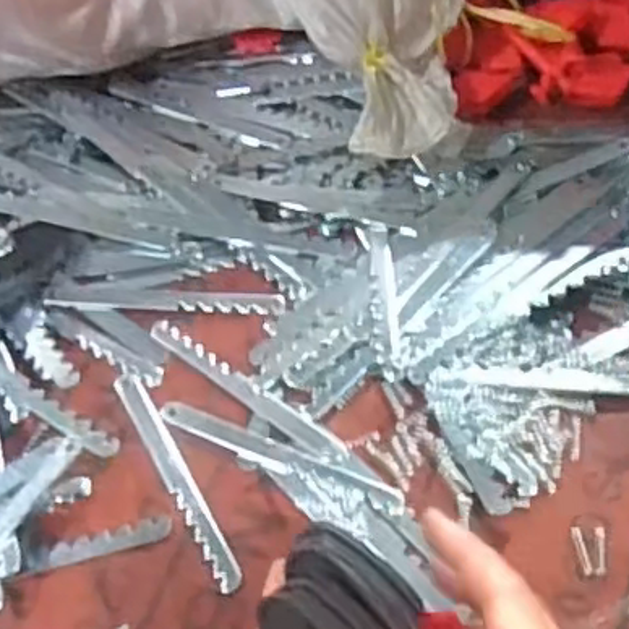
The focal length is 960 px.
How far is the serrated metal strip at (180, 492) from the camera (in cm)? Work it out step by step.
Opposite edges: (123, 373), (236, 590)
True size ~ 12.8 cm
Apparent size = sqrt((236 - 123)**2 + (590 - 373)**2) = 245 px
Distance = focal length * true size / apparent size = 960 * 12.8 / 245 = 50.2 cm
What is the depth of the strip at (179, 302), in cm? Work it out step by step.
Opposite edges: (44, 298), (285, 304)
True size ~ 14.2 cm
Apparent size = sqrt((285 - 44)**2 + (304 - 298)**2) = 241 px
Distance = focal length * true size / apparent size = 960 * 14.2 / 241 = 56.6 cm
